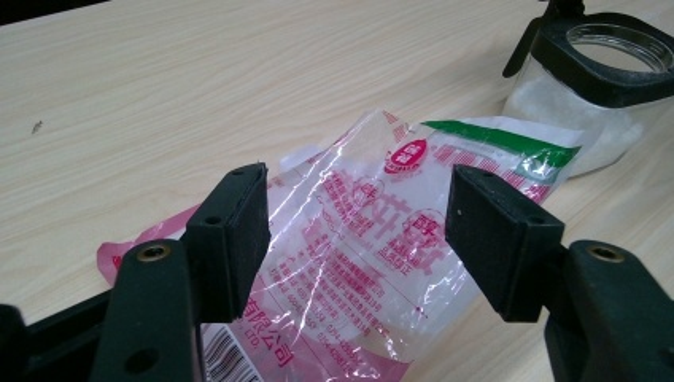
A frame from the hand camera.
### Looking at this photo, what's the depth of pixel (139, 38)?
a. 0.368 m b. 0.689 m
a. 0.368 m

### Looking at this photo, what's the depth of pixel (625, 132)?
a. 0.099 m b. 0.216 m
b. 0.216 m

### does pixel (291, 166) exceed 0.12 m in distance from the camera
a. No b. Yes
b. Yes

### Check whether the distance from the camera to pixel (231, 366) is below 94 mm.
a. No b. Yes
a. No

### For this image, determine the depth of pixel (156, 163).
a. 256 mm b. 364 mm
a. 256 mm

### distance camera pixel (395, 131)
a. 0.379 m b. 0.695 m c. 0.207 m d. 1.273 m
c. 0.207 m

